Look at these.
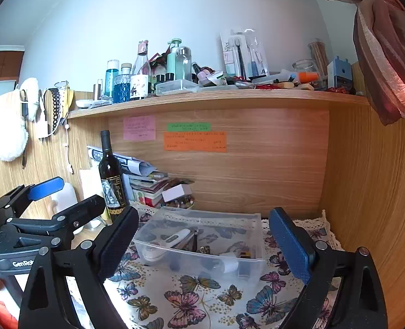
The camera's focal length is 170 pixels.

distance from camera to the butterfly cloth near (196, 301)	23 cm
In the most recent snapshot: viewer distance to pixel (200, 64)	47 cm
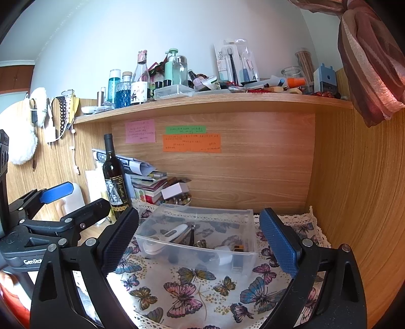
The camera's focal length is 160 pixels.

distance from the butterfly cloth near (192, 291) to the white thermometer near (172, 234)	17 cm
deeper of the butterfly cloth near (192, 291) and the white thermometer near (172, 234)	the white thermometer
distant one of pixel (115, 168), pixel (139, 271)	pixel (115, 168)
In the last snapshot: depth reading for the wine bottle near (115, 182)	41 cm
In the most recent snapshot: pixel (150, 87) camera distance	37 cm
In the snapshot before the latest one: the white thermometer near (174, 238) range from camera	38 cm
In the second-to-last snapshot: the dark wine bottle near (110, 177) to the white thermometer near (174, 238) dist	23 cm
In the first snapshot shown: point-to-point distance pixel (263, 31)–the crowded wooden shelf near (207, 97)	37 cm
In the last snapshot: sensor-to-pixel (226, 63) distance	37 cm
